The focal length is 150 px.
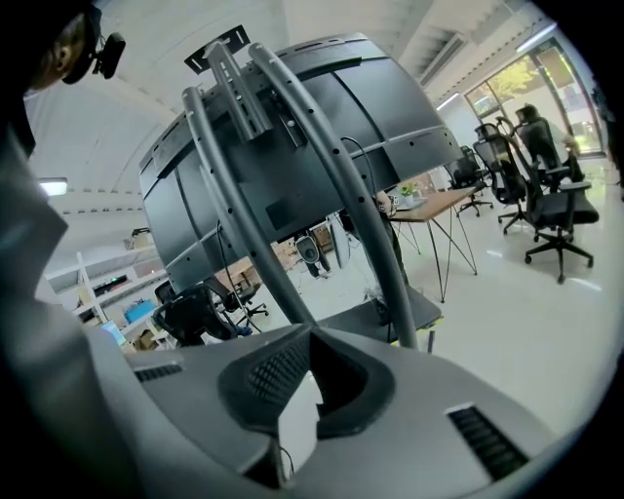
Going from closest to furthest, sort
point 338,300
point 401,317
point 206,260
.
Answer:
point 401,317 < point 206,260 < point 338,300

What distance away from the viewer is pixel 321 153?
23.3cm

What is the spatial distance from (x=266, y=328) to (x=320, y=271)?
144.2cm

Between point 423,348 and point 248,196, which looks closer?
point 248,196

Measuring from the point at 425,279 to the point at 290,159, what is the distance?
1.640 meters

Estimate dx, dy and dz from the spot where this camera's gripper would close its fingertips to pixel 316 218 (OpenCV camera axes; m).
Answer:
(0.019, -0.120, 0.233)

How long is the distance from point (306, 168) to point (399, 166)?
0.230 meters

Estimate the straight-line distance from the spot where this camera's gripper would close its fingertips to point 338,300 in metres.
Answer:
1.831

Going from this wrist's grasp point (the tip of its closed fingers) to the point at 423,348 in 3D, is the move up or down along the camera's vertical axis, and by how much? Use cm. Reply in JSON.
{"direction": "down", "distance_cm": 59.4}

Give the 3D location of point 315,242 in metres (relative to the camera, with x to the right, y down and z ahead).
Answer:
(0.074, -0.090, 2.490)

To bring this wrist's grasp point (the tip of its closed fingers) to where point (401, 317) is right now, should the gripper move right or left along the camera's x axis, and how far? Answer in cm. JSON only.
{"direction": "right", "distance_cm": 20.9}

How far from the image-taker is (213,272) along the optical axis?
0.396 meters

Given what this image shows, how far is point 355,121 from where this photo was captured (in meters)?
0.315

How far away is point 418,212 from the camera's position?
918 millimetres

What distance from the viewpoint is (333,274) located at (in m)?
2.612

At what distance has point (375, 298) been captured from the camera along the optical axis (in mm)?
456

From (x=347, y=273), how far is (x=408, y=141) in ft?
7.318

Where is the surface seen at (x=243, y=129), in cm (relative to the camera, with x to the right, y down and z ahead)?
(-15.0, -26.3, 25.9)

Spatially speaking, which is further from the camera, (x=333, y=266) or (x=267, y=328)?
(x=333, y=266)

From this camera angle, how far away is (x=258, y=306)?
2.426 meters

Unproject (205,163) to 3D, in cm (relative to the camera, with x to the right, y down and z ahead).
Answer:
(-21.6, -17.3, 24.0)

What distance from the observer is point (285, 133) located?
11.98 inches

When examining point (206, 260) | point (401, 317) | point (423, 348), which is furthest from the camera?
point (423, 348)

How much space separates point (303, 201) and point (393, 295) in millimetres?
286

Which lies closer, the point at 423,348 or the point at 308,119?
the point at 308,119

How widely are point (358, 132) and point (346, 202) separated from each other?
0.245 metres

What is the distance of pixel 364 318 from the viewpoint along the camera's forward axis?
491 millimetres
